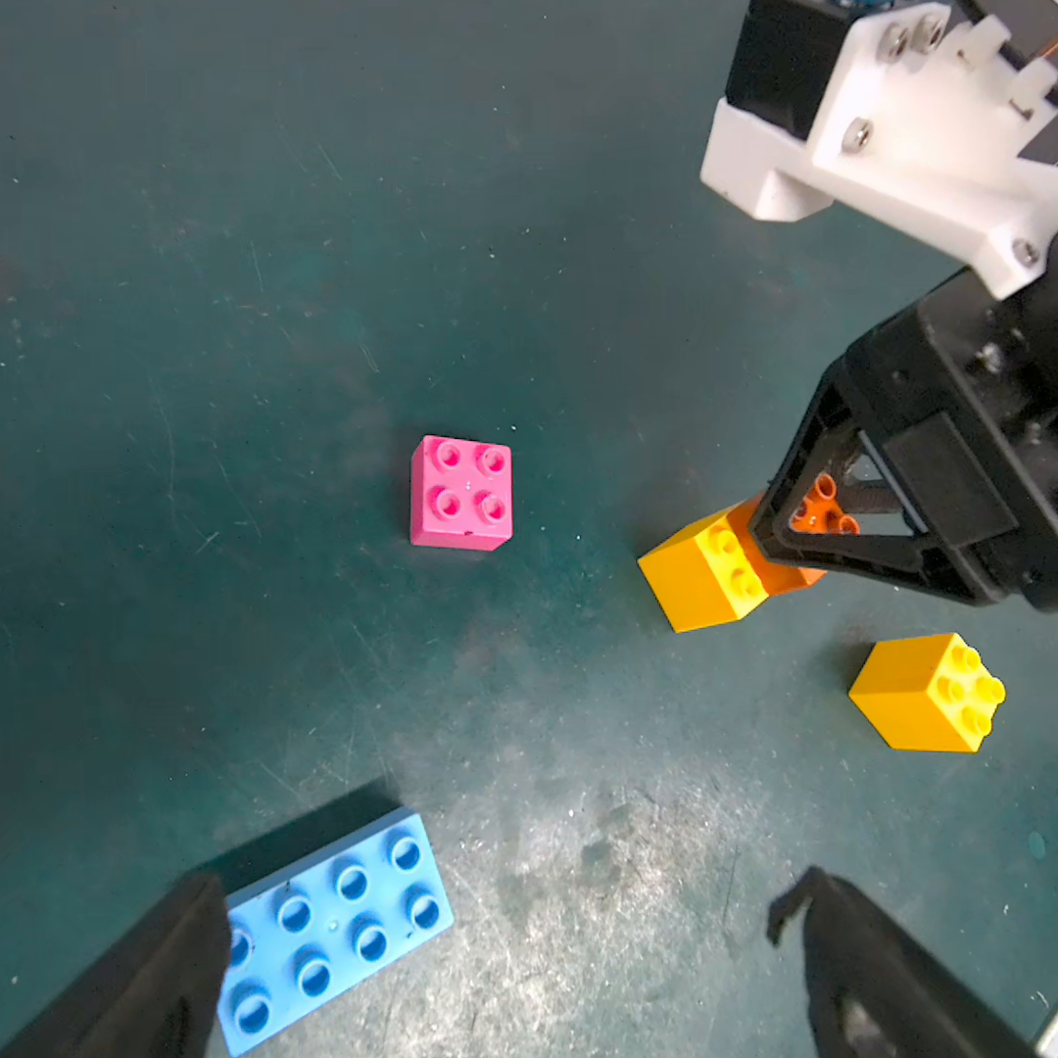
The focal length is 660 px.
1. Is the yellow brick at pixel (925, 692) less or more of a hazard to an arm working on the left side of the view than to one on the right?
Less.
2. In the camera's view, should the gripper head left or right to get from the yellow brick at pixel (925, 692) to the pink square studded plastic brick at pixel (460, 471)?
Left.
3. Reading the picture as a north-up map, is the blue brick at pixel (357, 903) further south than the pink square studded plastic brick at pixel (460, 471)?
Yes.
